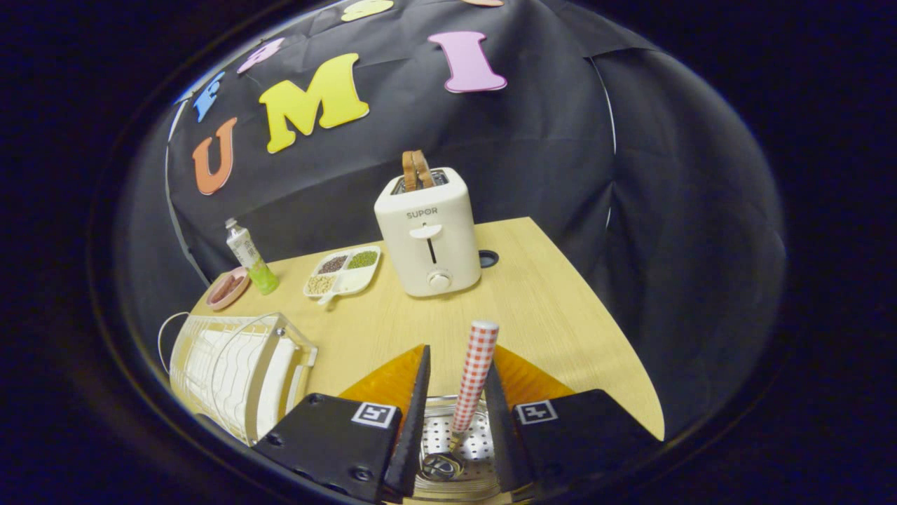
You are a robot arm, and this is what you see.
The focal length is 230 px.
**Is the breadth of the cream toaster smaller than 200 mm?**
Yes

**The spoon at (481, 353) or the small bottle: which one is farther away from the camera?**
small bottle

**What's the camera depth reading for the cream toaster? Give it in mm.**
258

